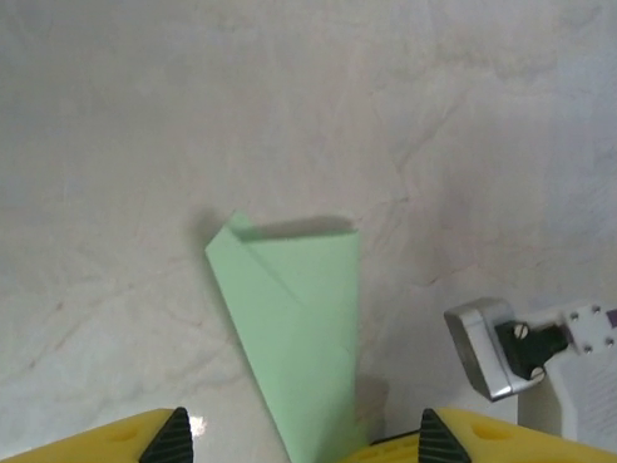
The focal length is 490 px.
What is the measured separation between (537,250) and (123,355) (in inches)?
12.43

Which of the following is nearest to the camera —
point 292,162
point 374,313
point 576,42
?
point 292,162

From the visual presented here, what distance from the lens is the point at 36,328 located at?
0.469 ft

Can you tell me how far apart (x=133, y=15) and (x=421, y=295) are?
19.7 cm

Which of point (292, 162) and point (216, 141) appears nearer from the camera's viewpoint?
point (216, 141)

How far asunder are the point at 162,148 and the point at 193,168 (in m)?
0.01

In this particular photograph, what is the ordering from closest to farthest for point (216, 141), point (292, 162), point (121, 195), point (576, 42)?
point (121, 195), point (216, 141), point (292, 162), point (576, 42)

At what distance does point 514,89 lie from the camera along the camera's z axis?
1.075 ft

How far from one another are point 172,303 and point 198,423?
4.9cm

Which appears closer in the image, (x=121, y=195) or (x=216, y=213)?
(x=121, y=195)

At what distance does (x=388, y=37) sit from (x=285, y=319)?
0.14 meters

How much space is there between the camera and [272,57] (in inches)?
7.62

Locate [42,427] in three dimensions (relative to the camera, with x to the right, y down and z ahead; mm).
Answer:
(-81, 60, 145)

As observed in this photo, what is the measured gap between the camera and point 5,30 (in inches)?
5.22

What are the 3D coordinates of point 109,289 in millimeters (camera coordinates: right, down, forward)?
(-64, 19, 157)

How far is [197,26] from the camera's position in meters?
0.17

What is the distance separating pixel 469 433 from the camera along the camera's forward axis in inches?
3.00

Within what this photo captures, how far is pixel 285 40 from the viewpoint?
0.20 m

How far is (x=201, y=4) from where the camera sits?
0.17 meters

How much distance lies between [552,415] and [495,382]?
2.9 cm

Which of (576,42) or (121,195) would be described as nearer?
(121,195)

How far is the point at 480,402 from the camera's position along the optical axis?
33.3cm

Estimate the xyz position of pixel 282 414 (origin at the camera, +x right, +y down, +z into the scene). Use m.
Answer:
(-0.011, 0.080, 0.211)
